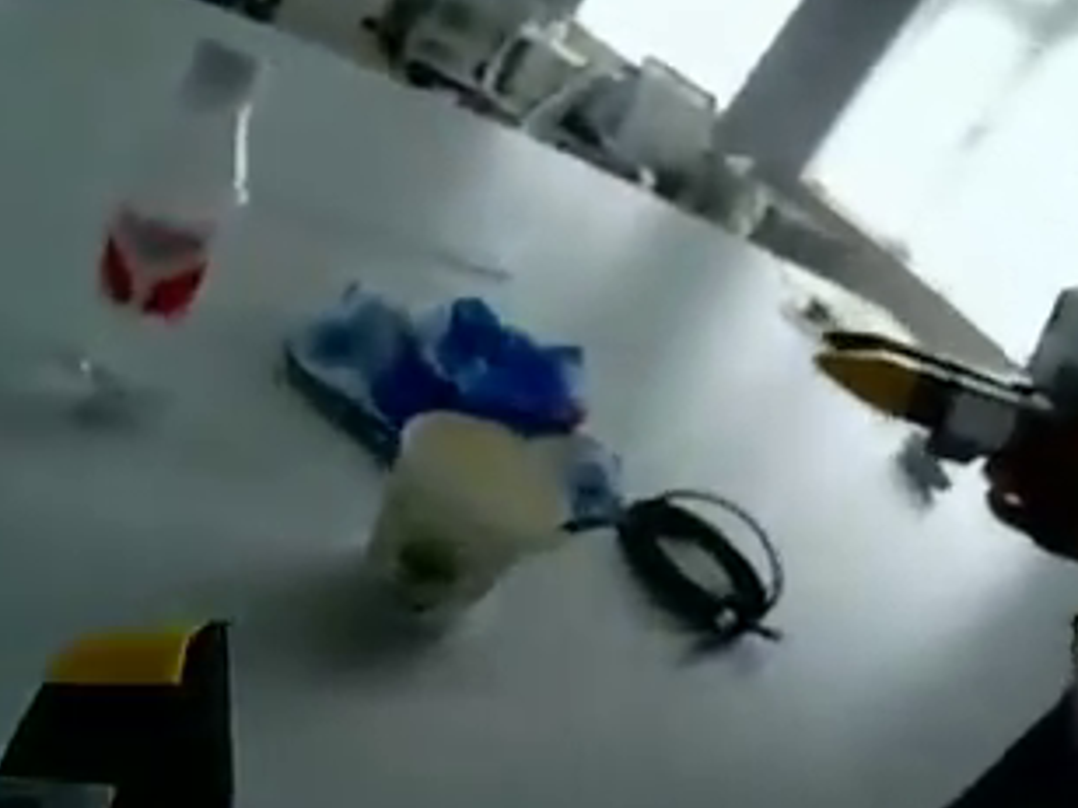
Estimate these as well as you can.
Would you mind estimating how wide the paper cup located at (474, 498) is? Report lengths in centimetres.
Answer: Edge to edge, the paper cup located at (474, 498) spans 6.4 cm.
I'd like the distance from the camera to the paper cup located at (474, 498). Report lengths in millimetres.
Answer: Looking through the camera, the paper cup located at (474, 498) is about 281 mm away.
